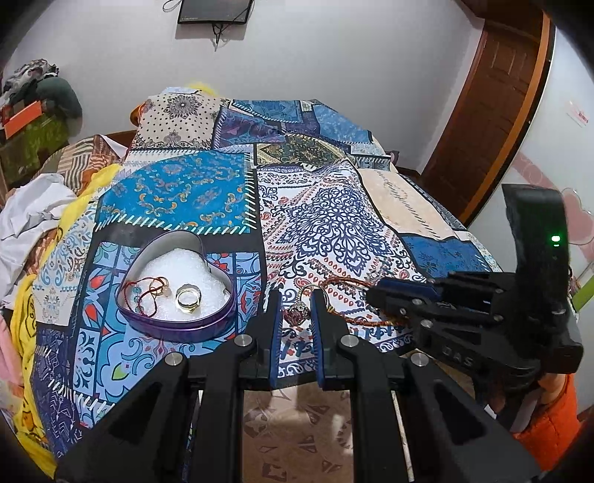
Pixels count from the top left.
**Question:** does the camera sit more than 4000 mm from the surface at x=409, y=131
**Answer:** No.

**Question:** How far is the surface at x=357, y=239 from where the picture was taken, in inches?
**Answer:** The depth is 9.0 in.

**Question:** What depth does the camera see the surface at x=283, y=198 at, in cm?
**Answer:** The depth is 32.1 cm.

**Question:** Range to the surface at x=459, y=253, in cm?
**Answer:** Close to 27.0 cm.

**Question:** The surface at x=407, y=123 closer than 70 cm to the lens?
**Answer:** No.

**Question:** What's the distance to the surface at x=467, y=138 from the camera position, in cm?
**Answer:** Its depth is about 141.8 cm.

